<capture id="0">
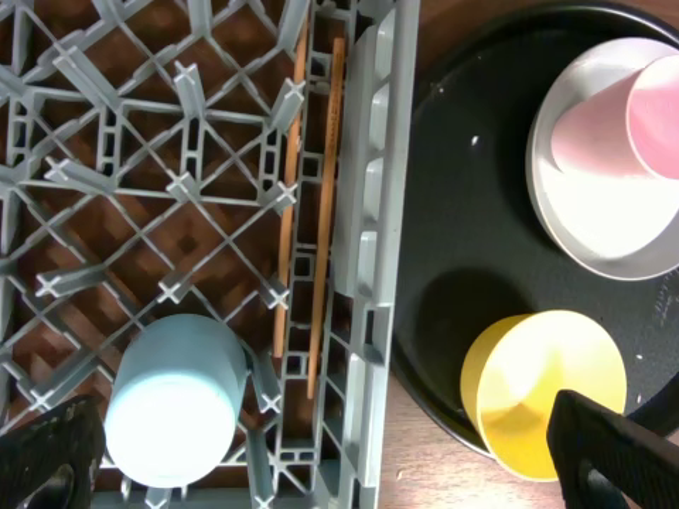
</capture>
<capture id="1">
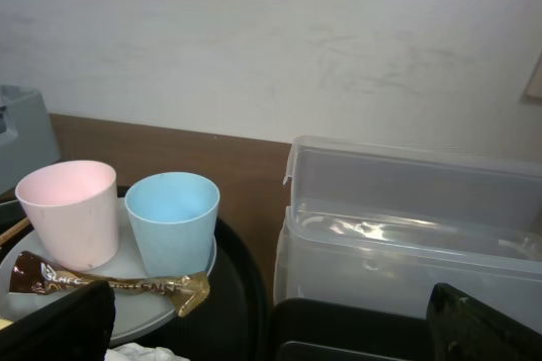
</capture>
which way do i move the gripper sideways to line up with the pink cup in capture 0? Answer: right
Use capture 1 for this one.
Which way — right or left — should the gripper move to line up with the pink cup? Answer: left
